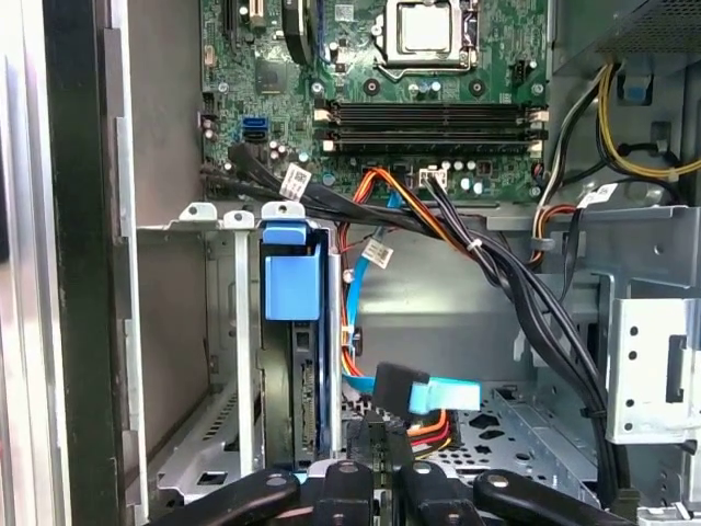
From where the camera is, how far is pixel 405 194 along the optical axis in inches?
10.47

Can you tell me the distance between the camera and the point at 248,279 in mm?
180

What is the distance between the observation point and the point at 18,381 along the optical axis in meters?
0.342

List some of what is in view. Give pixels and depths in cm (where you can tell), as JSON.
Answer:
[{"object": "black cable connector", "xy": [394, 386]}, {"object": "disk", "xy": [303, 384], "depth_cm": 18.5}]

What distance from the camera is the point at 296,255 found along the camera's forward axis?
17.8 centimetres

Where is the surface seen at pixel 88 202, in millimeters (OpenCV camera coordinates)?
(-95, -24, 156)

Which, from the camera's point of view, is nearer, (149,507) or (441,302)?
(149,507)

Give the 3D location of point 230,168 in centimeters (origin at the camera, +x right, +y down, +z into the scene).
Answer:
(-8.3, -6.9, 30.0)

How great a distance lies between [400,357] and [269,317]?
0.186m

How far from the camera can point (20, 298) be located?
33.6 cm

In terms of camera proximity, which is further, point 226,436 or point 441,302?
point 441,302

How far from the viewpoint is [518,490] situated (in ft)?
0.344

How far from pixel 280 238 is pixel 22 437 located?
331 millimetres

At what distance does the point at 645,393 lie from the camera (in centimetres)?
17.6

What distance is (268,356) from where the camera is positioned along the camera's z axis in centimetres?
18.3

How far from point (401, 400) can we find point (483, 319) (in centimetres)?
22.2

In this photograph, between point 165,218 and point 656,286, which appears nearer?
point 656,286
